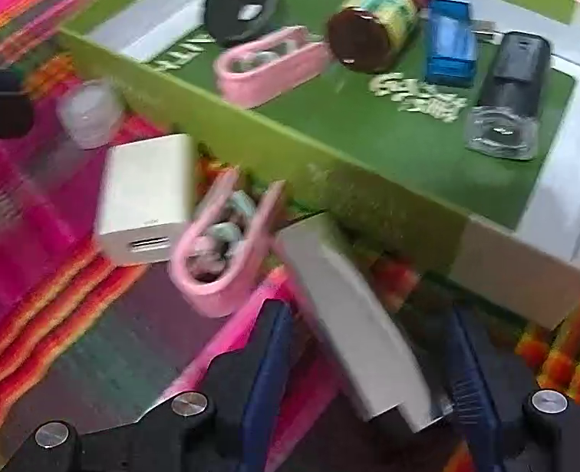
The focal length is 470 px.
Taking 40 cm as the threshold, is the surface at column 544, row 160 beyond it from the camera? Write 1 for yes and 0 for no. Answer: 0
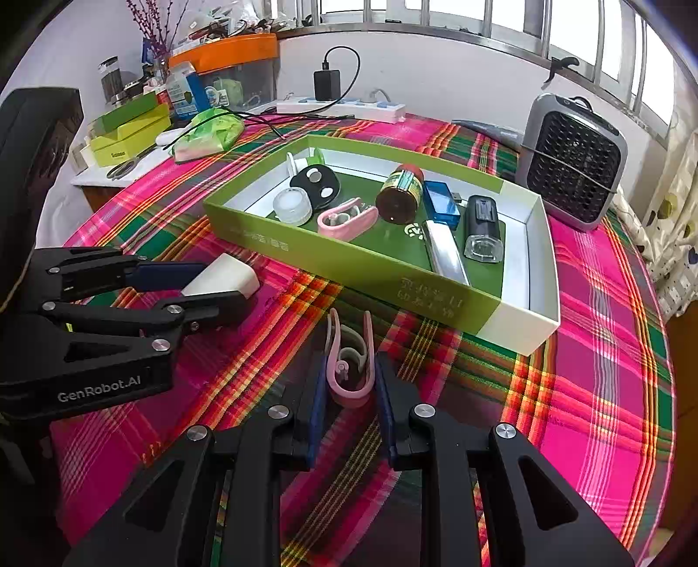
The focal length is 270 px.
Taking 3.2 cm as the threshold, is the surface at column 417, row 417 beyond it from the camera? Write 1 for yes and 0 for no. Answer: 1
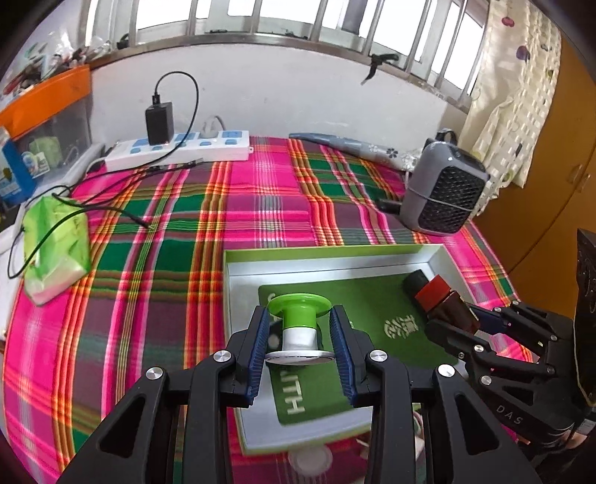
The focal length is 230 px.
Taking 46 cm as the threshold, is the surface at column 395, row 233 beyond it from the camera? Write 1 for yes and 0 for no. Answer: 0
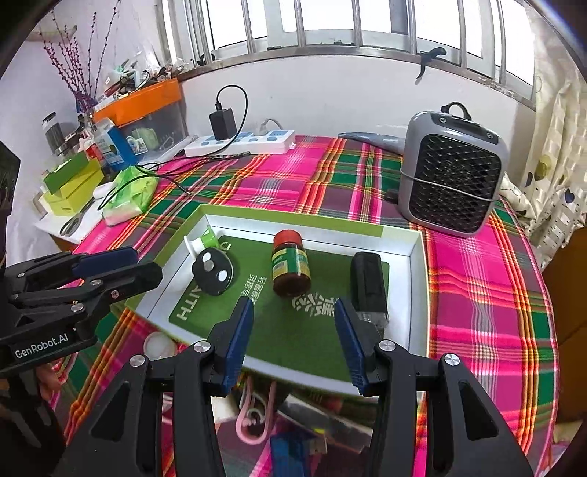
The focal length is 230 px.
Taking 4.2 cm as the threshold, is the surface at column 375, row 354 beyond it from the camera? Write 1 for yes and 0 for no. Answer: 1
